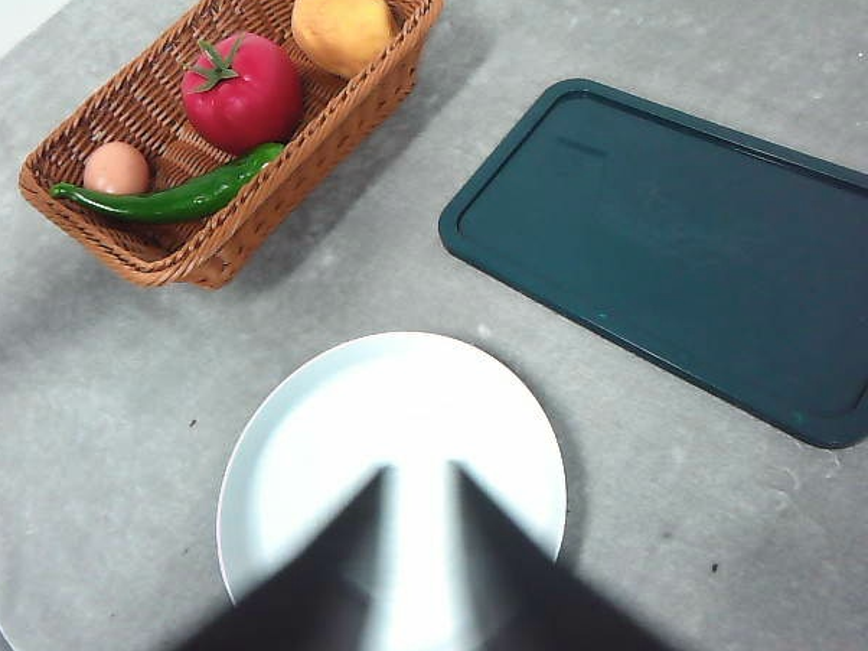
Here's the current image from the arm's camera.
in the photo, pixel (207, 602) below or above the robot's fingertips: Below.
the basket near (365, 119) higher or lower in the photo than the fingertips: Higher.
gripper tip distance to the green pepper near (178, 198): 0.387 metres.
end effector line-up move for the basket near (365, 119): Left: 0.038 metres, up: 0.041 metres.
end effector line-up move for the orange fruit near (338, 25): Left: 0.056 metres, up: 0.103 metres.
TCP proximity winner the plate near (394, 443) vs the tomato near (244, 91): The plate.
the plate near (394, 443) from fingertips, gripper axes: Left: 0.014 metres, down: 0.121 metres, forward: 0.210 metres.
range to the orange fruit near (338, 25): 0.454 metres.
